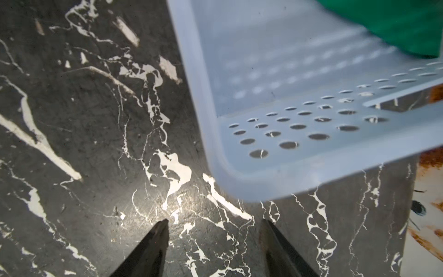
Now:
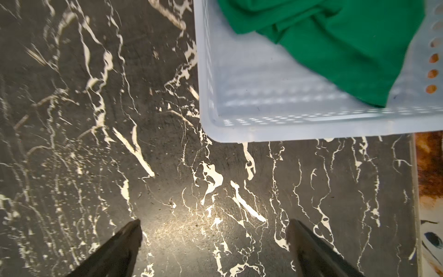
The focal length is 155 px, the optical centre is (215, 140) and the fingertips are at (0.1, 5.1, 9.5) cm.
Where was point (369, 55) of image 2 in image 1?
out of view
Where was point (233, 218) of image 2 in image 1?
[210, 220]
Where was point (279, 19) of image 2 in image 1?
out of view
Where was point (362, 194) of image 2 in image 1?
[365, 174]
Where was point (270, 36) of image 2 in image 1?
out of view
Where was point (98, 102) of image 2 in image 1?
out of view
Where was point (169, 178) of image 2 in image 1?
[108, 179]
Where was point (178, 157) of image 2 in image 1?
[116, 146]
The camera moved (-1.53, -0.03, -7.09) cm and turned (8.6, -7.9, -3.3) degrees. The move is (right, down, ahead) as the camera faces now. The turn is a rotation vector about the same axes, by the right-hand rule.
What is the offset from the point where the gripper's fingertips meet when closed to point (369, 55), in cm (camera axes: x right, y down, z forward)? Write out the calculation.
Same point in image 1: out of view, so can't triangulate
Depth by eye ≈ 17.8 cm
Right of the camera ≈ 17.8 cm
Down from the camera ≈ -9.1 cm
Offset = (right, down, depth) - fingertips = (17.8, -9.1, 17.8) - (0.1, 5.1, 9.5) = (17.7, -14.2, 8.3) cm
Between the fingers? no
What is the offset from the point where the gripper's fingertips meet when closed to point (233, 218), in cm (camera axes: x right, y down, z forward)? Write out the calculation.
Same point in image 1: (210, 220)
Lens distortion: small
Without the rotation = (210, 220) rotated by (-8.6, 7.9, 3.3) degrees = (226, 253)
Parallax in y = 253 - 218 = 35 px
Pixels from centre = 253 - 140 = 113 px
Depth = (focal length × move down - pixels from centre × move ahead) / parallax = (155 × (-0.03) - 113 × (-7.09)) / 35 = (-4.65 - (-801.17)) / 35 = 796.52 / 35 = 22.8 cm
Right of the camera ≈ 2.8 cm
Down from the camera ≈ 10.6 cm
Offset = (right, down, depth) - fingertips = (2.8, 10.6, 22.8) - (0.1, 5.1, 9.5) = (2.7, 5.5, 13.3) cm
Between the fingers? no
